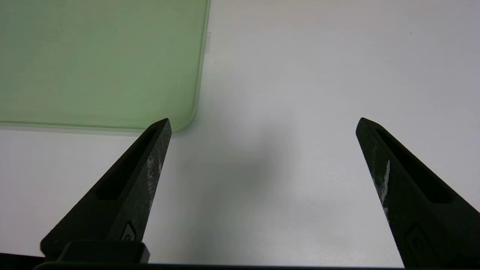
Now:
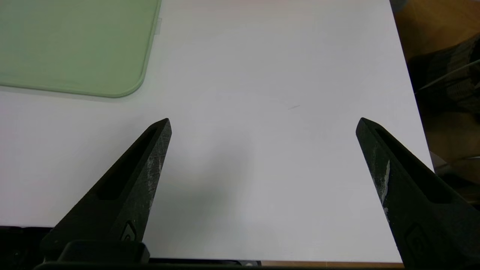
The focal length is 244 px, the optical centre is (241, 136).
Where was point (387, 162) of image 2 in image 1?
on the gripper
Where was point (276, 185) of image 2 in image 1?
[349, 227]
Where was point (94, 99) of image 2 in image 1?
hidden
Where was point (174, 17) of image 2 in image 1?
[224, 28]
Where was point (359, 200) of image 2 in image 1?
hidden
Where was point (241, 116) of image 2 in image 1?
[304, 144]
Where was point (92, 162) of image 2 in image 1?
[156, 202]
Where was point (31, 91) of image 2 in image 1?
[99, 131]
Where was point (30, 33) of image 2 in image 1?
[92, 71]
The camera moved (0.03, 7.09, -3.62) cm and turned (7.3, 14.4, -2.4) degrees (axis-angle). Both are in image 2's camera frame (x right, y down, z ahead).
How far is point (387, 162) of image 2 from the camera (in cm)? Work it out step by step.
In image 1: it moves with the camera, so can't triangulate
Depth ≈ 9.2 cm
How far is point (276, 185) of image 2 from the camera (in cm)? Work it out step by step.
In image 1: (349, 227)
Lens distortion: small
Without the rotation = (349, 227) rotated by (-7.3, -14.4, 2.4) degrees = (281, 259)
Parallax in y = 259 - 185 = 74 px
Pixels from centre = 259 - 136 = 123 px
Depth = (focal length * move down - pixels from centre * move ahead) / parallax = (244 * 7.09 - 123 * (-3.62)) / 74 = (1729.96 - (-445.26)) / 74 = 2175.22 / 74 = 29.4 cm
